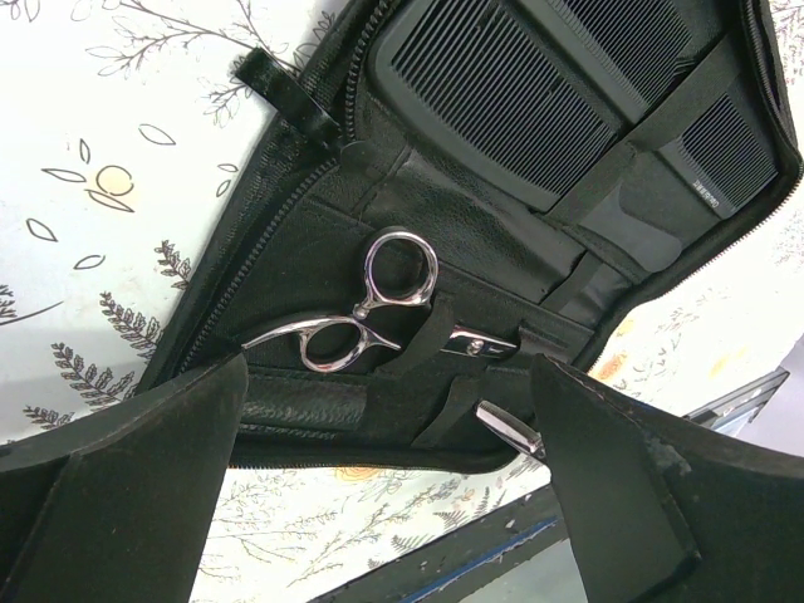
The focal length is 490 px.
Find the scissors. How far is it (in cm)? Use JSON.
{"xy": [467, 342], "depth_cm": 20.1}
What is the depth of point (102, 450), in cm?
7.8
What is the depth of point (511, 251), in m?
0.190
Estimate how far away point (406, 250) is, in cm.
15.9
